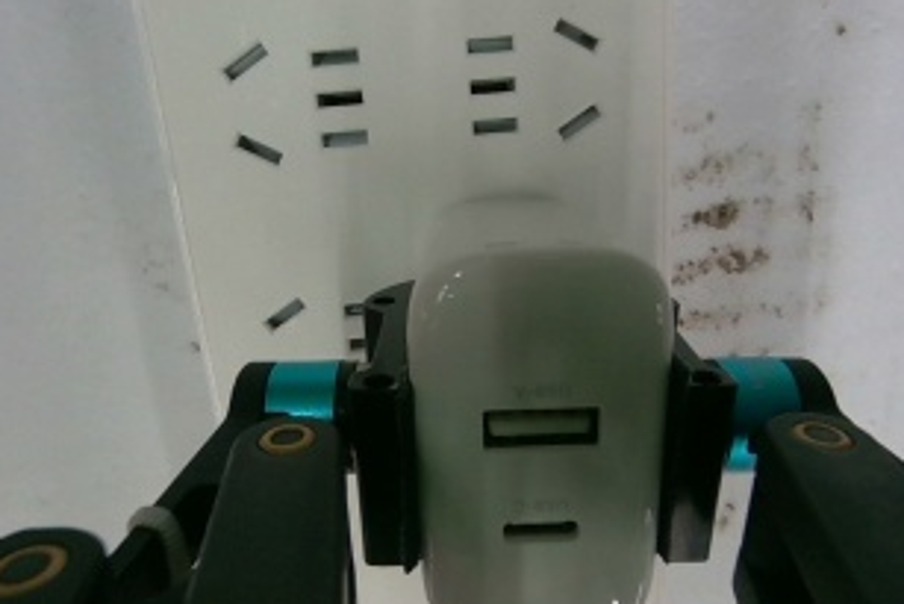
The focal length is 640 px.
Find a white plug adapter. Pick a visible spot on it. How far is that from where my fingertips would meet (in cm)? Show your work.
Where the fingertips would meet: at (502, 387), depth ≈ 11.2 cm
White plug adapter: at (543, 319), depth ≈ 8.0 cm
Ahead = object depth − fingertip depth = 8.0 − 11.2 = -3.2 cm
Right of the fingertips ≈ 0.2 cm
Down from the fingertips ≈ -1.1 cm
Straight-line distance = √(ahead² + right² + down²) = √((-3.2)² + 0.2² + (-1.1)²) = 3.4 cm
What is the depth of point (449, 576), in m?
0.090
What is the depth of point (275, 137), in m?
0.105
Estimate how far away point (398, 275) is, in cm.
11.3
